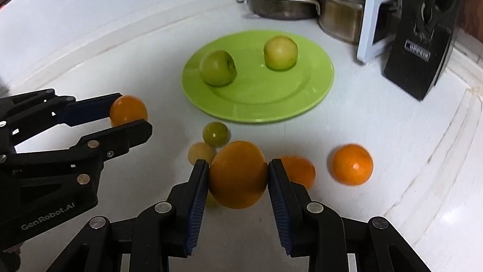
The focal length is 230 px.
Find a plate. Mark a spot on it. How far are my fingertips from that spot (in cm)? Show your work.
Where the fingertips would meet: at (239, 167), depth ≈ 12.9 cm
Plate: at (271, 98), depth ≈ 28.6 cm
Ahead = object depth - fingertip depth = 28.6 - 12.9 = 15.7 cm
Right of the fingertips ≈ 4.3 cm
Down from the fingertips ≈ -4.5 cm
Distance = sqrt(ahead^2 + right^2 + down^2) = sqrt(15.7^2 + 4.3^2 + (-4.5)^2) = 16.9 cm
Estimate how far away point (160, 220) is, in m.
0.070
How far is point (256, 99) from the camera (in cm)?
28.9
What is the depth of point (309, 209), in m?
0.076
